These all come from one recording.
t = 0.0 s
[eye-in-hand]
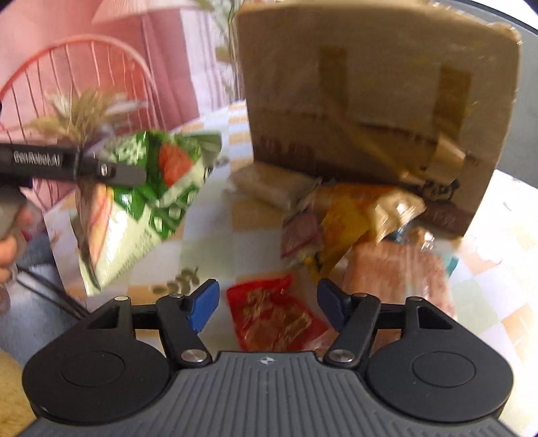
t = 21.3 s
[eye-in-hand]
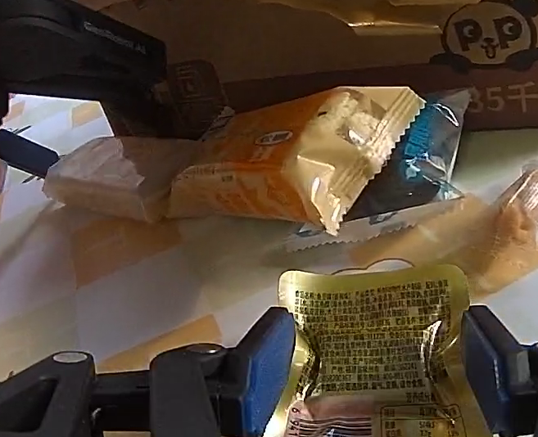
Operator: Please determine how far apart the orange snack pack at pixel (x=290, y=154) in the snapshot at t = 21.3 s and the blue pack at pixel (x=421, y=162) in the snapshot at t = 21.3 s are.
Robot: 51 millimeters.
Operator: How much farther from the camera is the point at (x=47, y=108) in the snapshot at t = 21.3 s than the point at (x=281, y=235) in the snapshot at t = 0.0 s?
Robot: 287 millimeters.
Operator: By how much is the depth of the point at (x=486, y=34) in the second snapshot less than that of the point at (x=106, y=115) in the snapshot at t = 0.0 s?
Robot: 182 millimeters.
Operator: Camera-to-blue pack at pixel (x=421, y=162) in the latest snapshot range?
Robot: 219 millimeters.
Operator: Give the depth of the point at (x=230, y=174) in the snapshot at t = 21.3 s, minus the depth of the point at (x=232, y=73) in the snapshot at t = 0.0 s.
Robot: -401 millimeters.
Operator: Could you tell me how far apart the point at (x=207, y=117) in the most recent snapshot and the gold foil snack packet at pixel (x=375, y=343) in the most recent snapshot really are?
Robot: 222 millimeters.
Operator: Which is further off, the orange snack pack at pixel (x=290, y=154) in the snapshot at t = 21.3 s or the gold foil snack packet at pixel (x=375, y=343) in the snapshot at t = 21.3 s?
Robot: The orange snack pack.
